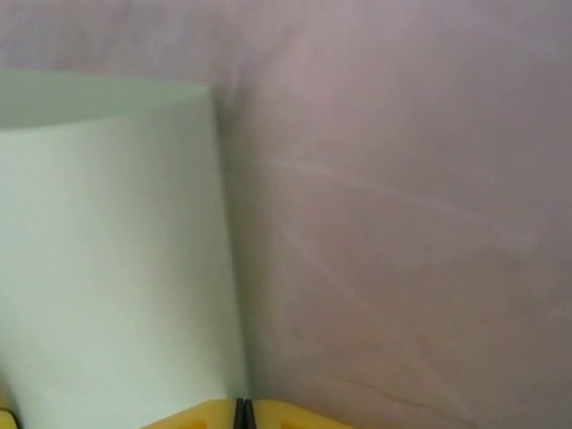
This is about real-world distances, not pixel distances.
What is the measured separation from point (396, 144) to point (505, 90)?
15 mm

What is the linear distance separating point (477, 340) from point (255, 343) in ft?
0.12

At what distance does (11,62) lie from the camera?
12.4 cm

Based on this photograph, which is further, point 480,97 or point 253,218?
point 253,218

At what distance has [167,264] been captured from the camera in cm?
9.3

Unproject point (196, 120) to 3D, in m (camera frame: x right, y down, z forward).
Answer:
(-0.015, -0.015, 0.088)

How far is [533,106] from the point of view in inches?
2.52

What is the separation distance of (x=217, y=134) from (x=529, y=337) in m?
0.05

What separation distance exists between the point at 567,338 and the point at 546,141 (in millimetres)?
23

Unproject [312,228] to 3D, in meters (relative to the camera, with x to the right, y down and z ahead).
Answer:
(0.004, 0.002, 0.084)

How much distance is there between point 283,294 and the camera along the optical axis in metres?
0.09

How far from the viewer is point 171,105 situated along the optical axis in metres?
0.09

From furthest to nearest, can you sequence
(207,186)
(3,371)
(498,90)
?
(3,371) → (207,186) → (498,90)

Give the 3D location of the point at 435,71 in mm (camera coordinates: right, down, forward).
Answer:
(18, -18, 70)

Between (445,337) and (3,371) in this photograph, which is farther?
(3,371)

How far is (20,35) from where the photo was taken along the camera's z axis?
12.0 cm

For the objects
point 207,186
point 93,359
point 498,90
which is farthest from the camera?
point 93,359

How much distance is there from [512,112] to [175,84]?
0.180 ft

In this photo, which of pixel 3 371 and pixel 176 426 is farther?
pixel 3 371

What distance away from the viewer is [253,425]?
78mm

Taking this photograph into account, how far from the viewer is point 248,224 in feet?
0.30

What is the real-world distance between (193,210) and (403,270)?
3.5 cm

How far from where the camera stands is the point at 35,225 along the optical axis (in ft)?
0.33
